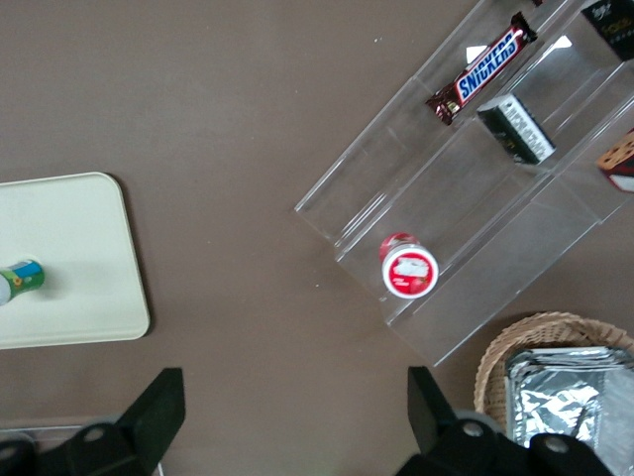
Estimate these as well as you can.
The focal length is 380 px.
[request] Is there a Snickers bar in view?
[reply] Yes, a Snickers bar is in view.
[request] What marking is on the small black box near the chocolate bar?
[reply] A barcode on a white label
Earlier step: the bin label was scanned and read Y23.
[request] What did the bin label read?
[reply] Y23
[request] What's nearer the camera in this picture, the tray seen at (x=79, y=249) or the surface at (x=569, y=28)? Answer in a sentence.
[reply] In the depth comparison of the tray seen at (x=79, y=249) and the surface at (x=569, y=28), the closer one is the surface at (x=569, y=28).
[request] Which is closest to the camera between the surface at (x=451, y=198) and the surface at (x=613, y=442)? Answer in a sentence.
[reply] From the camera's viewpoint, the closer of the surface at (x=451, y=198) and the surface at (x=613, y=442) is the surface at (x=451, y=198).
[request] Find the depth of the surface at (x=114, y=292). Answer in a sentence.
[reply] The camera is separated from the surface at (x=114, y=292) by 23.7 inches.
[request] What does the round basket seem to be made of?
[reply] It seems to be made of woven wicker.
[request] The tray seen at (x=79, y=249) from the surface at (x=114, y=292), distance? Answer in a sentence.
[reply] Between the tray seen at (x=79, y=249) and the surface at (x=114, y=292), the distance is 3.3 inches.
